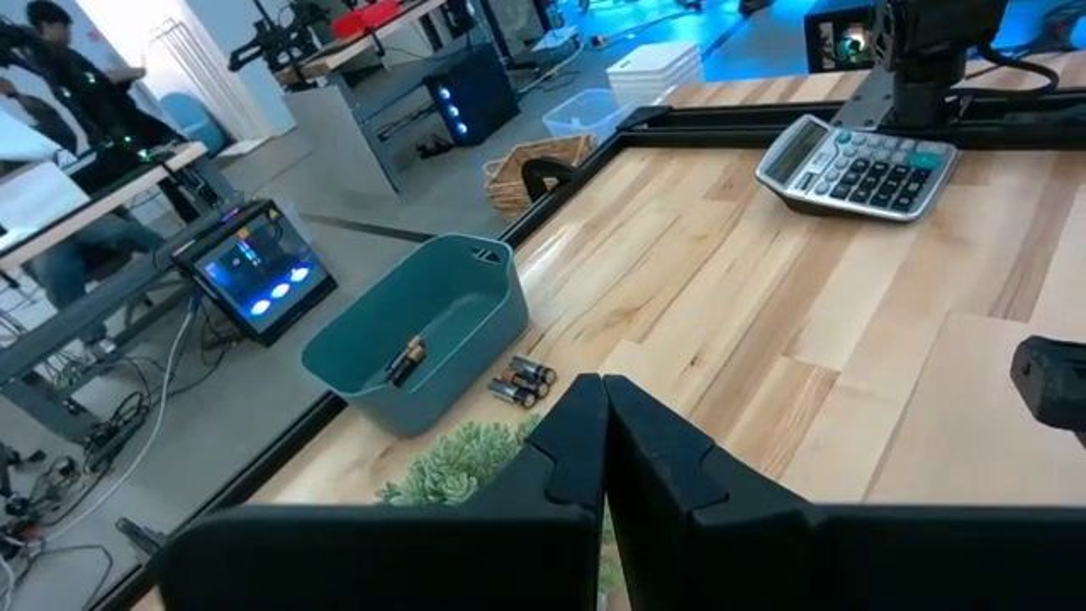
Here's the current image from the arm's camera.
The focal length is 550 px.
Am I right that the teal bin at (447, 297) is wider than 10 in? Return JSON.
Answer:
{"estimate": false}
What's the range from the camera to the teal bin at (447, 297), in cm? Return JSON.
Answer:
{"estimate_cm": 61.7}
